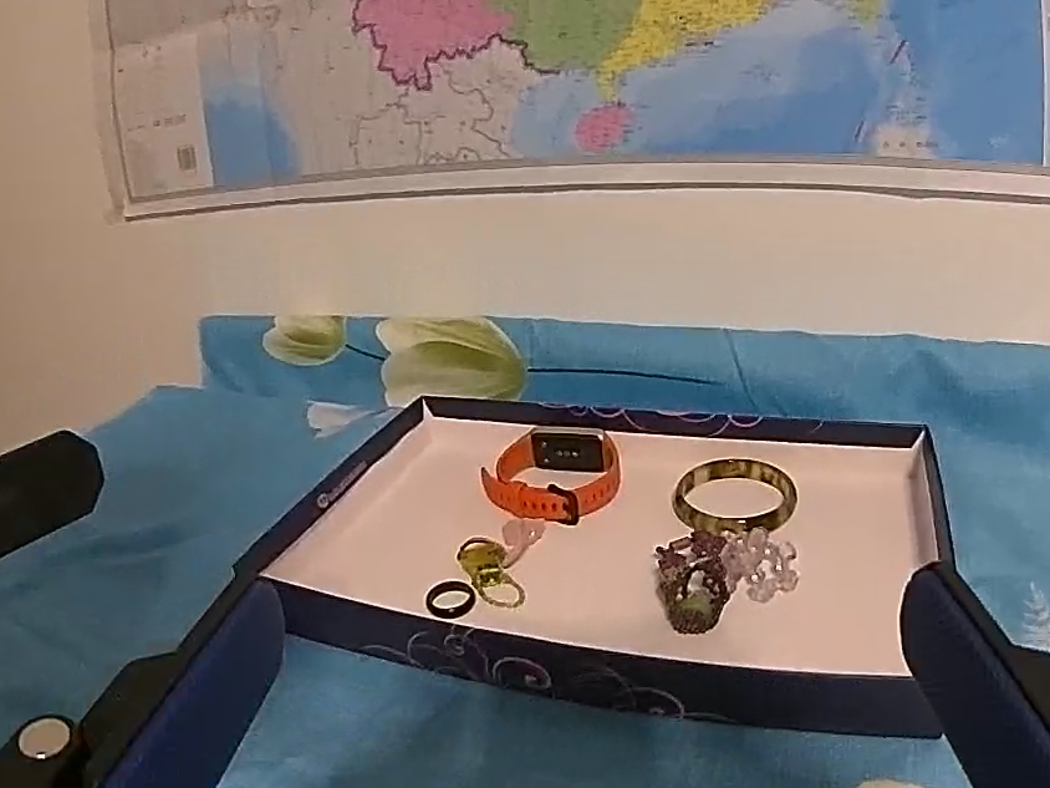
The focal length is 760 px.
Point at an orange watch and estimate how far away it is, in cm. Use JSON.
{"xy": [545, 451], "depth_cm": 42.1}
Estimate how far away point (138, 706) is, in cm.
6.9
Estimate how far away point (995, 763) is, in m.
0.073
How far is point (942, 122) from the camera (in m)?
0.399
